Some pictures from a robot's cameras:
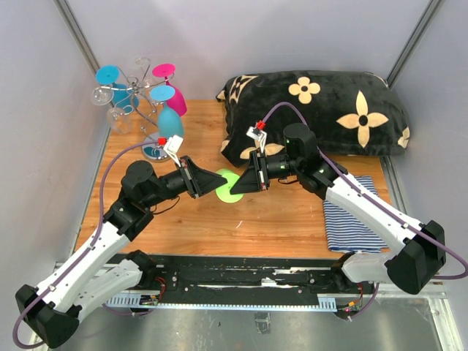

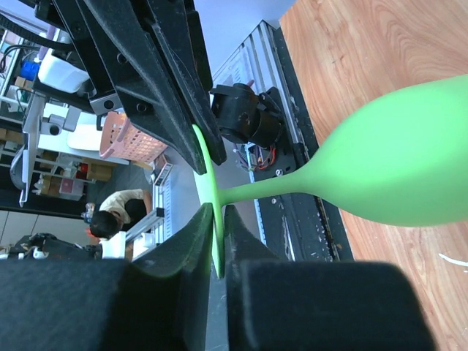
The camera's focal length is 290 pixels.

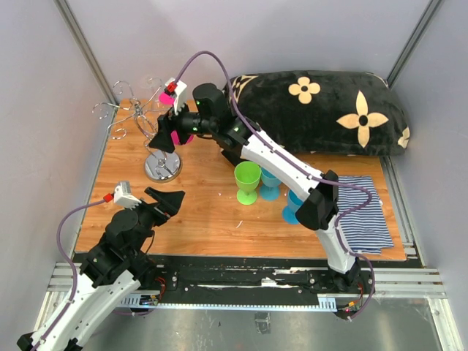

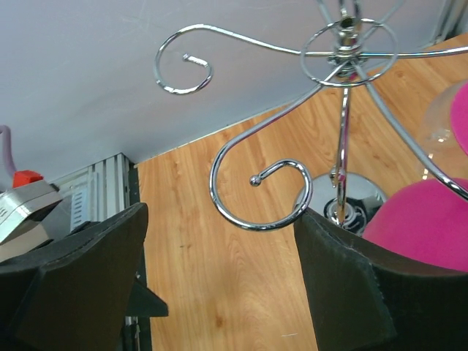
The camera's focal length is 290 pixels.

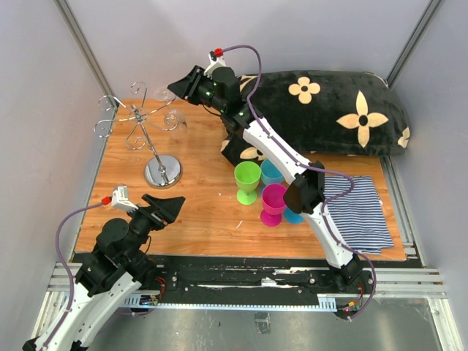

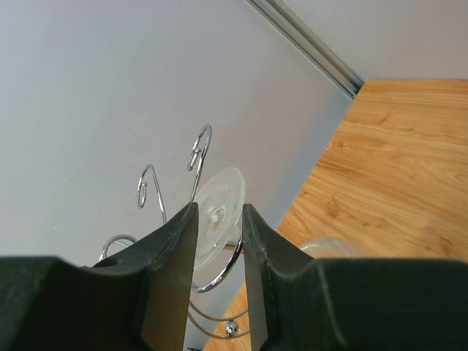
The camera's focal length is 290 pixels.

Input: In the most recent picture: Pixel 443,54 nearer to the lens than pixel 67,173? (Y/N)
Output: Y
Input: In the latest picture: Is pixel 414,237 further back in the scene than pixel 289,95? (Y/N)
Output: N
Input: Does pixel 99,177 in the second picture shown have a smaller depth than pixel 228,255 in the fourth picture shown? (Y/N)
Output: N
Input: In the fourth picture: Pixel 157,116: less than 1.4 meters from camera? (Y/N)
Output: Y
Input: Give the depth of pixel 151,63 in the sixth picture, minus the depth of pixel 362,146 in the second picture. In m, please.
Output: 0.344 meters
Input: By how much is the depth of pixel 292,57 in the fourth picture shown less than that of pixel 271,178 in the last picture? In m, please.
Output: 0.102 meters
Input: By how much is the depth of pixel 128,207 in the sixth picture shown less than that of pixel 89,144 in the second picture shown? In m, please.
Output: 2.934 meters
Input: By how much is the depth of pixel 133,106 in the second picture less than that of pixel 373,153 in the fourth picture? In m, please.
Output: 0.302 meters
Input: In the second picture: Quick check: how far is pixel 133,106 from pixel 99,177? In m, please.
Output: 4.691 meters
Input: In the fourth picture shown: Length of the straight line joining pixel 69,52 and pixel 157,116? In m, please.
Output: 0.191 meters
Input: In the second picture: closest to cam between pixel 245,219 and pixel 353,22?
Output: Pixel 353,22
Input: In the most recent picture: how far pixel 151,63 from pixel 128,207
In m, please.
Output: 0.263 meters
